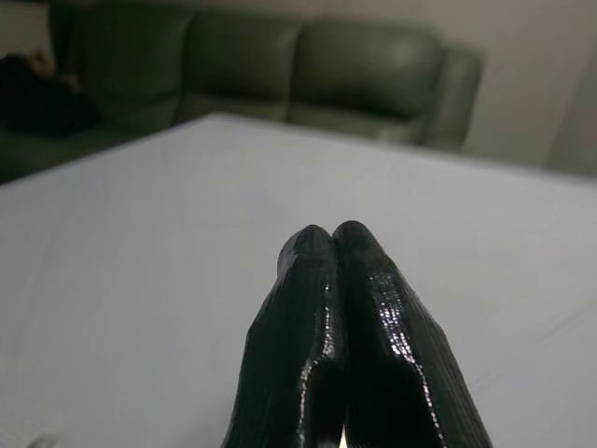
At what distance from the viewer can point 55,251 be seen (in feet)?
1.04

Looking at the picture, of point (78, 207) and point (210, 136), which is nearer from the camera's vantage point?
point (78, 207)

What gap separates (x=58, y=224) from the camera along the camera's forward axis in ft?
1.16

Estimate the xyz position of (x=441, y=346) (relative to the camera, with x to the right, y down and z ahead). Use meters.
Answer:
(0.023, 0.021, 0.062)

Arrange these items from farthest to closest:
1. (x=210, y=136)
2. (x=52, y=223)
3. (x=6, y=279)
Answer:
(x=210, y=136) → (x=52, y=223) → (x=6, y=279)

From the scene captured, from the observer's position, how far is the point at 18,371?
0.21 m

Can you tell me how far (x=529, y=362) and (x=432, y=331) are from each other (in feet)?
0.82

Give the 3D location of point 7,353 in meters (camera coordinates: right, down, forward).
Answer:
(-0.172, 0.079, 0.222)

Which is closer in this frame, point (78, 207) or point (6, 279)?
point (6, 279)

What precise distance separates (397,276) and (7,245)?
0.36 metres

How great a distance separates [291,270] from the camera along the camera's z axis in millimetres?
72

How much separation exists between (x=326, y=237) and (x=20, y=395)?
0.21 meters

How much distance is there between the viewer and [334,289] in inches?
2.67

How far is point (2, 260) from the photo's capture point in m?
0.30

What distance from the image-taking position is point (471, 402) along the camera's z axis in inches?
2.35

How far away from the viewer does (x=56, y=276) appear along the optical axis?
0.29 m

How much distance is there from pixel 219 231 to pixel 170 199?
91 mm

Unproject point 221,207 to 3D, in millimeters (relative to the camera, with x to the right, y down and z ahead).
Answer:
(-87, -12, 417)

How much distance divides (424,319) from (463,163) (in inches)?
35.63

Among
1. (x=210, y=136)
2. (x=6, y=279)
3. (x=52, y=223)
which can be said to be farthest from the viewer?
(x=210, y=136)

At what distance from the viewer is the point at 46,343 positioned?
231 millimetres
